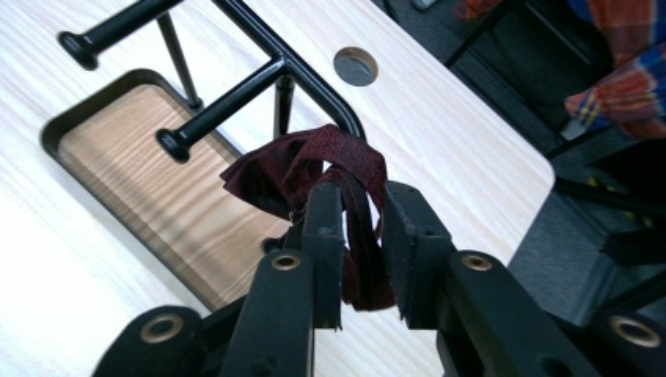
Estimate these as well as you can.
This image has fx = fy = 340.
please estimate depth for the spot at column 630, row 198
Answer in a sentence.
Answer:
In camera coordinates, the spot at column 630, row 198 has a depth of 102.9 centimetres.
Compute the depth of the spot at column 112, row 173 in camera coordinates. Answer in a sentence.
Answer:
The spot at column 112, row 173 lies at roughly 26.7 centimetres from the camera.
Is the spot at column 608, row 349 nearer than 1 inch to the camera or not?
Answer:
no
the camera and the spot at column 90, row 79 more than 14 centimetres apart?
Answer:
yes
